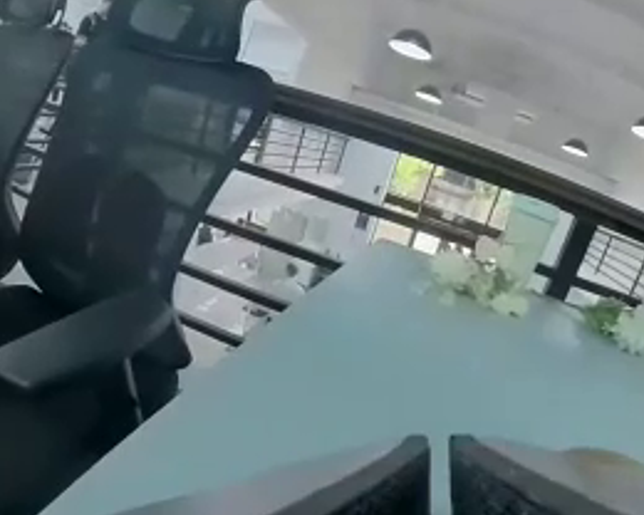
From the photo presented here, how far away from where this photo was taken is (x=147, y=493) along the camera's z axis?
16.8 centimetres

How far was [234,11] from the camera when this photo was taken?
0.62m

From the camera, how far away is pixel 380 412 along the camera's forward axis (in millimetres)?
265

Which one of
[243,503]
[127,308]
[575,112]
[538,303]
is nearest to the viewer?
[243,503]

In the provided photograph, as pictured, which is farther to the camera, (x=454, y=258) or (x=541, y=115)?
(x=541, y=115)

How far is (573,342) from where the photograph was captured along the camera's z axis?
0.47 m

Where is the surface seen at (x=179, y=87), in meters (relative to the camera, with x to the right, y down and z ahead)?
(-0.269, -0.302, 0.664)

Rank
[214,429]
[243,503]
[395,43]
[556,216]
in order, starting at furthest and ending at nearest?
[395,43]
[556,216]
[214,429]
[243,503]

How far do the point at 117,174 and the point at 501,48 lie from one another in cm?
555.8

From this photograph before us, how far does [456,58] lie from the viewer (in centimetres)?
519.8

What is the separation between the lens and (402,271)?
23.71 inches

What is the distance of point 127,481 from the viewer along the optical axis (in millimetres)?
171

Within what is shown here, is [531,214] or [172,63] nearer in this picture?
[531,214]

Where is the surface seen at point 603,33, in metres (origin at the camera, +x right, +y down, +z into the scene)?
(3.201, -2.812, 3.255)

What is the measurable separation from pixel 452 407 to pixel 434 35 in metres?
6.01

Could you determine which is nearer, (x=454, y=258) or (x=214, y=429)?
(x=214, y=429)

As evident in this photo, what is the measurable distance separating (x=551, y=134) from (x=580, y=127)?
0.55 meters

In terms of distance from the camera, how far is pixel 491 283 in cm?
53.8

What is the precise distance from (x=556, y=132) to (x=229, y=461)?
703.8 cm

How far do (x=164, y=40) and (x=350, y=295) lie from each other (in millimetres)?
605

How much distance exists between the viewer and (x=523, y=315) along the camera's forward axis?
1.763ft

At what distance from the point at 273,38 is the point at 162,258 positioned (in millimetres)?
5850

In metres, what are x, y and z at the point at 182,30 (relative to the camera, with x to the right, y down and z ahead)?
(-0.278, -0.413, 0.653)
